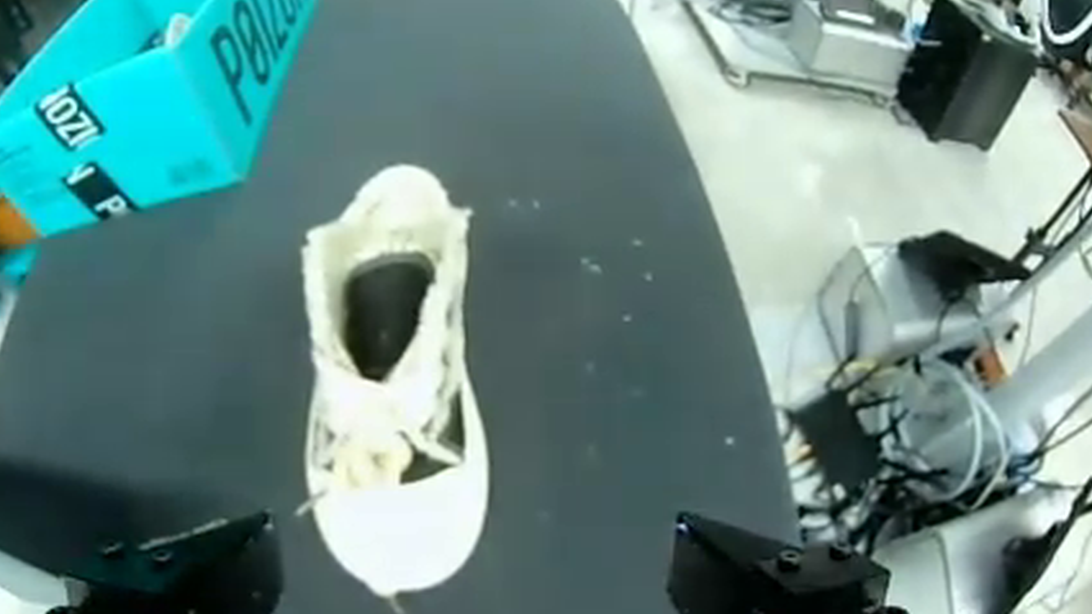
Comparing the shoe and the shoebox seen at (124, 116), the smaller distance from the camera belongs to the shoe.
The distance of the shoe seen at (396, 473) from the shoebox seen at (124, 116) is about 0.378 m.
The true width of the shoe is 0.074 m.
